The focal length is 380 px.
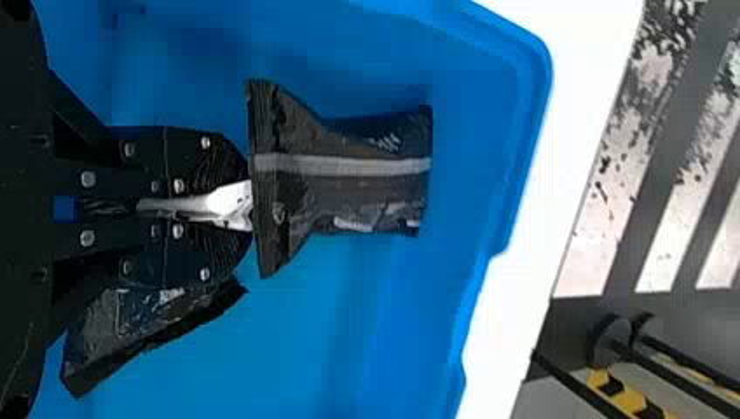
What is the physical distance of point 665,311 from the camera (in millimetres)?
2343

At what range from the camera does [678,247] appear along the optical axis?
7.120ft

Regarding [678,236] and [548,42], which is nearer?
[548,42]

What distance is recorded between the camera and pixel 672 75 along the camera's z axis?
1.674 meters

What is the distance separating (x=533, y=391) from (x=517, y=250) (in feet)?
6.198

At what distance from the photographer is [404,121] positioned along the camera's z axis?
22.9cm

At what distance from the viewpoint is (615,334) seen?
6.692ft

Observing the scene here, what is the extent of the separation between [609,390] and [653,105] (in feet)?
4.870

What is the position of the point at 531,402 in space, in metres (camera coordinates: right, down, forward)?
(0.810, 0.980, 1.886)

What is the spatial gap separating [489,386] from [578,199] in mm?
208

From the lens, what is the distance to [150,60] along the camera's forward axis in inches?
7.23

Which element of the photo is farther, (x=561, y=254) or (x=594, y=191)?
(x=594, y=191)

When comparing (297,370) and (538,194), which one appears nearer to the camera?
(297,370)

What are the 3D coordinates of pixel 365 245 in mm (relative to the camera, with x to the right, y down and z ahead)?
(-3, 26, 266)

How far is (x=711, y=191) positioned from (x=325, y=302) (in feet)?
9.050

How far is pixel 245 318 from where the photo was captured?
238mm

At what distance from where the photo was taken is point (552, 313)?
1.779 meters

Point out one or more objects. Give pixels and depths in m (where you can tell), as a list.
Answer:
- grey-striped black packet [367,187]
- white-marked black packet [143,327]: 0.183 m
